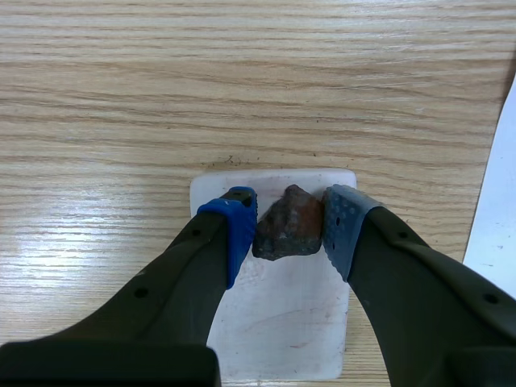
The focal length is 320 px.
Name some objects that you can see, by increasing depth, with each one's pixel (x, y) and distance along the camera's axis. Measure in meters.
- white rectangular plate: [284, 318], 0.135 m
- white paper sheet: [491, 248], 0.136 m

